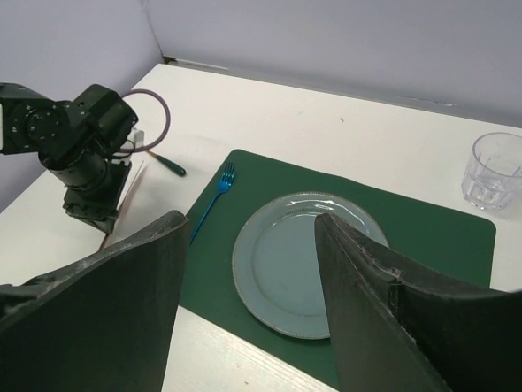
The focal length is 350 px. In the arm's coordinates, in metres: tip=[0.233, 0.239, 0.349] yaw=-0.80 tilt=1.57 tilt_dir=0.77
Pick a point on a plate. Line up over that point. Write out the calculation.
Plate: at (273, 258)
Where the gripper would land: (301, 377)
Error right in the picture ~ -0.028 m
Error up in the picture ~ 0.152 m
Picture right, in the arm's axes = (cos(yaw), sin(yaw)) = (cos(-0.80), sin(-0.80)) = (0.697, -0.717)
Picture up, in the arm's axes = (-sin(yaw), cos(yaw)) = (0.717, 0.697)
Move = error right * picture right + error up * picture up = -0.028 * (0.697, -0.717) + 0.152 * (0.717, 0.697) = (0.089, 0.126) m
Target = tip + move = (0.233, 0.239) + (0.089, 0.126) = (0.322, 0.365) m
Length of the move = sqrt(0.089**2 + 0.126**2) = 0.154 m
Already lined up (within 0.02 m)? 0.154 >= 0.02, so no
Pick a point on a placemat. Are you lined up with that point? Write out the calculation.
Placemat: at (450, 241)
Where the gripper would land: (301, 377)
Error right in the picture ~ 0.226 m
Error up in the picture ~ 0.164 m
Picture right, in the arm's axes = (cos(yaw), sin(yaw)) = (cos(-0.80), sin(-0.80)) = (0.697, -0.717)
Picture up, in the arm's axes = (-sin(yaw), cos(yaw)) = (0.717, 0.697)
Move = error right * picture right + error up * picture up = 0.226 * (0.697, -0.717) + 0.164 * (0.717, 0.697) = (0.275, -0.048) m
Target = tip + move = (0.233, 0.239) + (0.275, -0.048) = (0.508, 0.191) m
Length of the move = sqrt(0.275**2 + (-0.048)**2) = 0.279 m
Lined up (within 0.02 m)? 0.279 >= 0.02, so no
